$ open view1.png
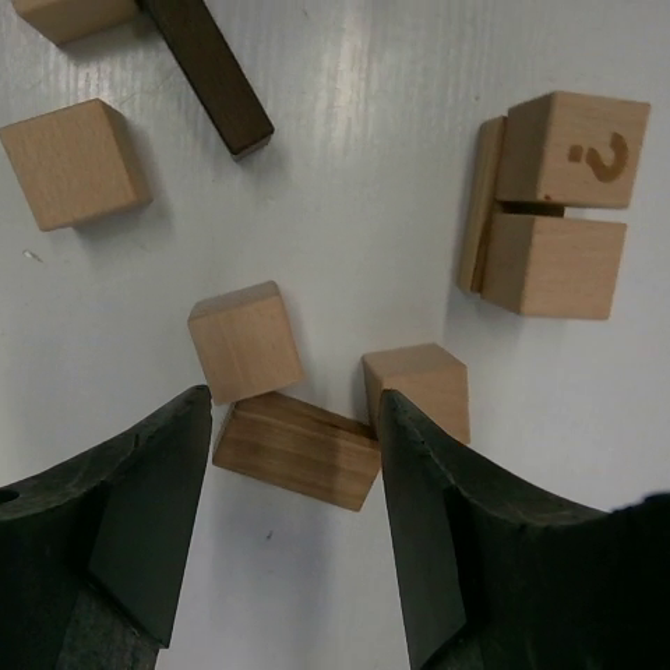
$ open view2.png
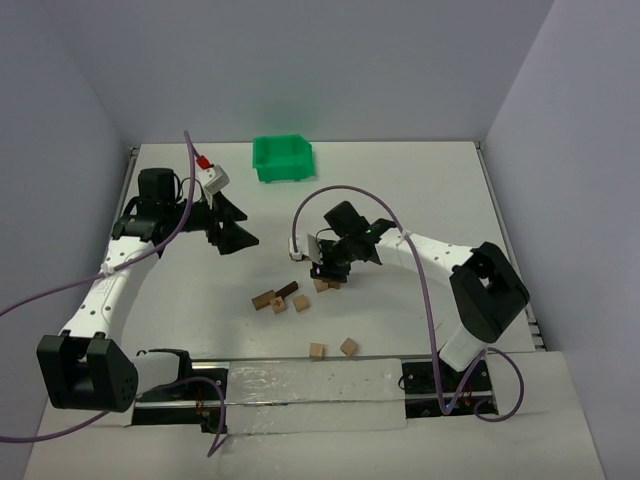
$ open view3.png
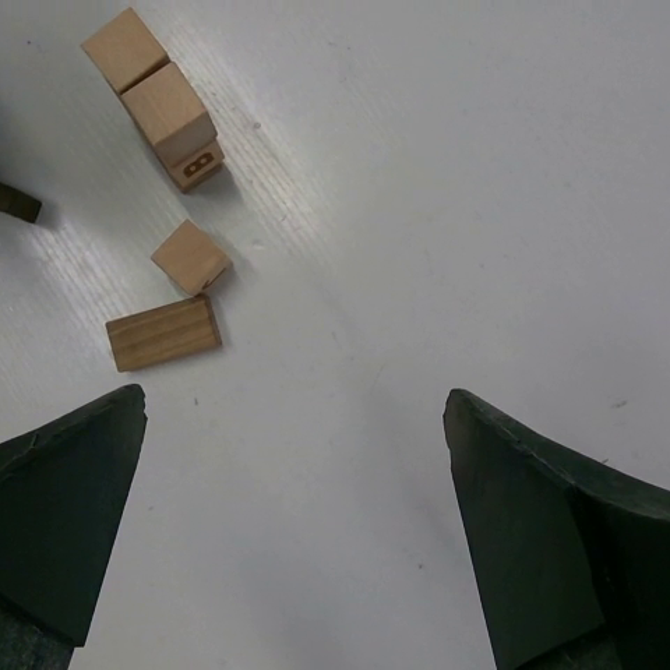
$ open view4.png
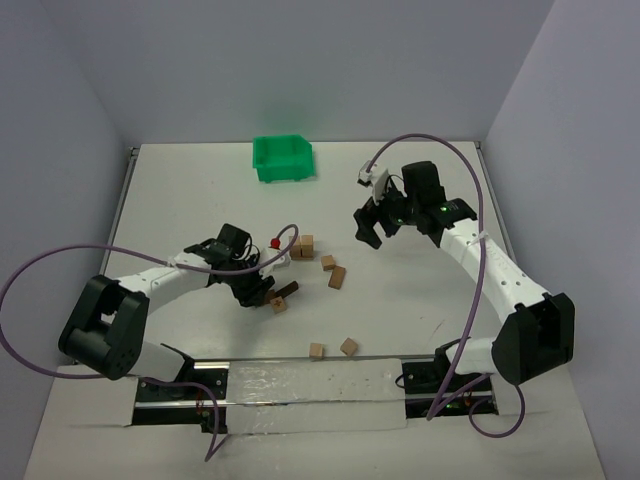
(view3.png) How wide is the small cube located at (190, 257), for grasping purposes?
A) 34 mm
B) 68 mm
A
